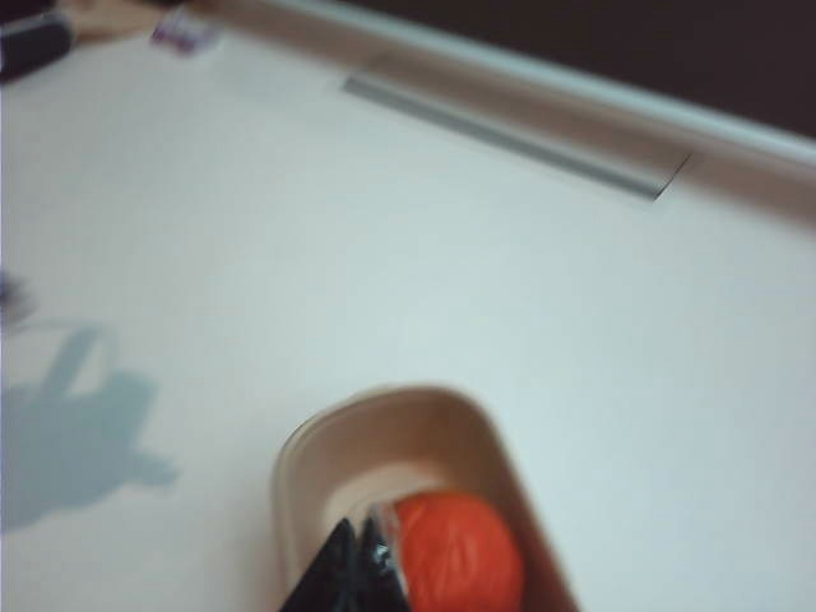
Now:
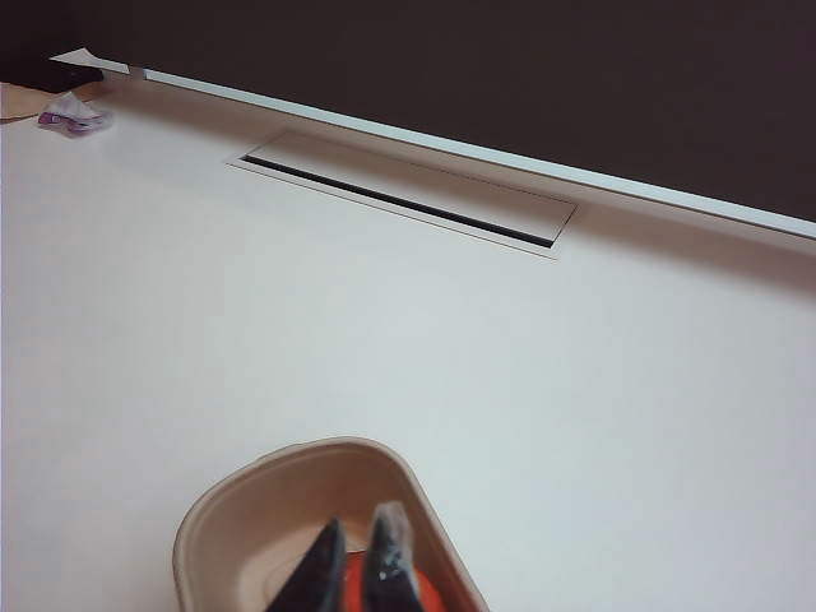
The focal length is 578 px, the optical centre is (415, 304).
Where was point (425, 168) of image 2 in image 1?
[530, 105]
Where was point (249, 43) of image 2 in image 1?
out of view
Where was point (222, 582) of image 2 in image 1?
[315, 503]
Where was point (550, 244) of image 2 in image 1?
[656, 195]
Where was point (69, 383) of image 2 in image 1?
[180, 301]
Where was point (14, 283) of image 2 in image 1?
[130, 201]
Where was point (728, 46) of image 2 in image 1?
out of view
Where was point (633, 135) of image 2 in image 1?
[769, 81]
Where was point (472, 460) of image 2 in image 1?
[558, 417]
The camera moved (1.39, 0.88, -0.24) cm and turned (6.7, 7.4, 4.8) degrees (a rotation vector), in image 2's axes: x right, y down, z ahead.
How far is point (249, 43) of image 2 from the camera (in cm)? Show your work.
Match in image 1: out of view, so can't triangulate
Depth ≈ 72.2 cm
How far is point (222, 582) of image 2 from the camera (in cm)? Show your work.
Match in image 1: (315, 503)
Lens distortion: small
Without the rotation = (315, 503) rotated by (-6.7, -7.4, -4.8) degrees = (250, 602)
Disparity in x = 250 − 222 = 28 px
Pixels from centre = 250 − 415 = -165 px
Depth = (focal length × move right − pixels from centre × move ahead) / disparity = (578 × 1.39 − (-165) × (-0.24)) / 28 = (803.42 − 39.6) / 28 = 763.82 / 28 = 27.3 cm
